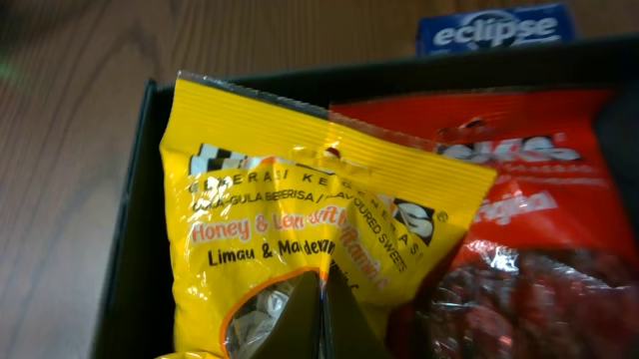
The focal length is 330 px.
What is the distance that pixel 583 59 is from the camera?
0.350 ft

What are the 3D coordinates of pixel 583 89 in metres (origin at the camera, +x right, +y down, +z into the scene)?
(0.095, -0.032, 0.114)

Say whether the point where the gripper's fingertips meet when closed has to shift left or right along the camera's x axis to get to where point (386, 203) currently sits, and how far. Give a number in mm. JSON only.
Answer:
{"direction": "right", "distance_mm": 23}

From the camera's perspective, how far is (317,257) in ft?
0.297

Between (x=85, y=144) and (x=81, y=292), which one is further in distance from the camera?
(x=85, y=144)

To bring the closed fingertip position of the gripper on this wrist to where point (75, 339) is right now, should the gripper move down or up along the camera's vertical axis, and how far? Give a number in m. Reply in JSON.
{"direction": "down", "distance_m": 0.051}

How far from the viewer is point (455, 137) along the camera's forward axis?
0.413ft

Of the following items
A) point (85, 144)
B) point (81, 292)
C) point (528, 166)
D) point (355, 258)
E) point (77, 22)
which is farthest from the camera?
point (77, 22)

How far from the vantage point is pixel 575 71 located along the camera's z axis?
0.111m

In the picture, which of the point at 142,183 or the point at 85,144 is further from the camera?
the point at 85,144

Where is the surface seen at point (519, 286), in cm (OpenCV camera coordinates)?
(6.2, 3.3, 9.8)

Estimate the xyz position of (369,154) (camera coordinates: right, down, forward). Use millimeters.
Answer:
(17, -8, 106)

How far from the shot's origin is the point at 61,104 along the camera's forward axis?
0.229 meters

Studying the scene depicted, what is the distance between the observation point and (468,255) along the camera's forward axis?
0.105 metres

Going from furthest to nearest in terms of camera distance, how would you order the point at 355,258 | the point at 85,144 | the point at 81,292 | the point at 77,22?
the point at 77,22 → the point at 85,144 → the point at 81,292 → the point at 355,258

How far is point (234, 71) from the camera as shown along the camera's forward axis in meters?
0.218

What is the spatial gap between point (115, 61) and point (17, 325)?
0.586 feet

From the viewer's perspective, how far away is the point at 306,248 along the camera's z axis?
9.3 centimetres

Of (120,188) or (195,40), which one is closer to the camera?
(120,188)

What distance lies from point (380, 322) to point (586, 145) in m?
0.100

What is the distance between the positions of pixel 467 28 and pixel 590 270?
138 mm

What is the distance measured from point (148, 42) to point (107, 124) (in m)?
0.070

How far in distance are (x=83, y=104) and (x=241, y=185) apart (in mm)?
197

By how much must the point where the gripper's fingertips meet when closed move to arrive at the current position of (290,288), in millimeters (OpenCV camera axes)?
(-7, -4, -5)

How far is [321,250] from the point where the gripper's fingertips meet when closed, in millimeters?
15

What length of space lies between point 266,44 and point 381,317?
0.625 ft

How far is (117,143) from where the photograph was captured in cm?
21.1
